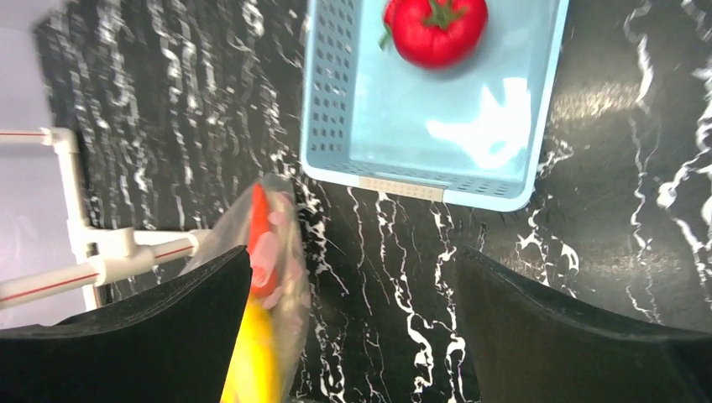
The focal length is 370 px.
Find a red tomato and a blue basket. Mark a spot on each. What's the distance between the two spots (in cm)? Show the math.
Red tomato: at (436, 25), depth ≈ 30.0 cm
Blue basket: at (416, 133), depth ≈ 38.4 cm
Gap across the image ≈ 7.4 cm
Depth gap = 38.4 - 30.0 = 8.4 cm
Distance = √(gap across the image² + depth gap²) = √(7.4² + 8.4²) = 11.2 cm
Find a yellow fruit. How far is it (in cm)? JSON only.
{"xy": [253, 382], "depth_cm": 32.3}
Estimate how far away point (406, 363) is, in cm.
43.1
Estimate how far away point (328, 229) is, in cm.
45.7
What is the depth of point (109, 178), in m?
0.67
